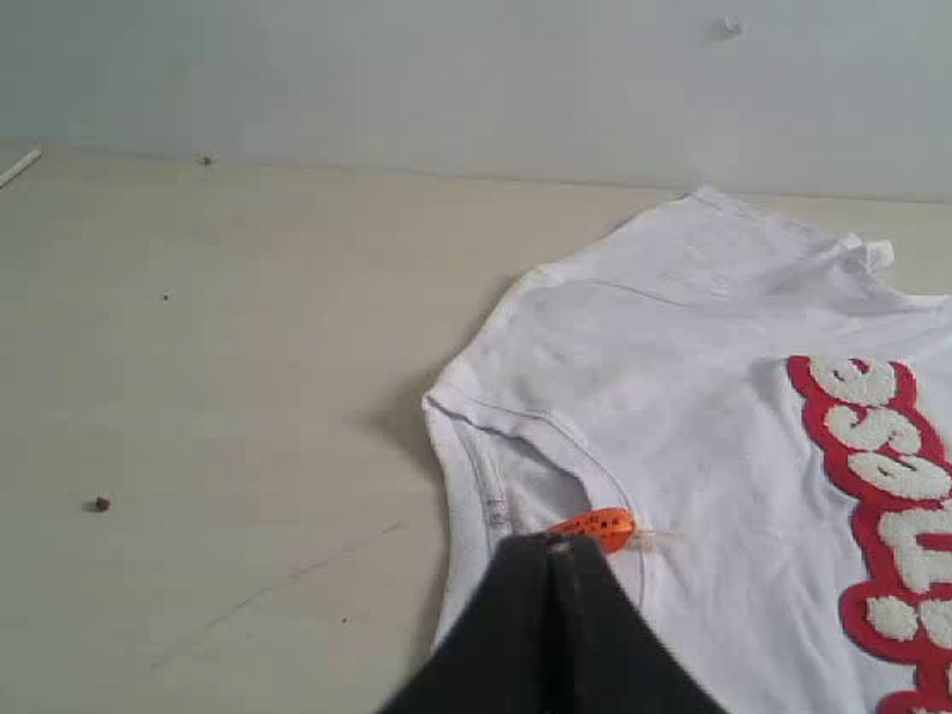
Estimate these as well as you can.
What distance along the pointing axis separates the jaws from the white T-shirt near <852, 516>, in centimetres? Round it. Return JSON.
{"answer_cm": 23}
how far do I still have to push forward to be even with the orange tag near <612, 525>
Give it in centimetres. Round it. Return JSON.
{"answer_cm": 20}
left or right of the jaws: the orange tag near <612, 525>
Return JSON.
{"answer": "right"}
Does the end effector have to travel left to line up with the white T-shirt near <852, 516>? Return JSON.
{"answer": false}
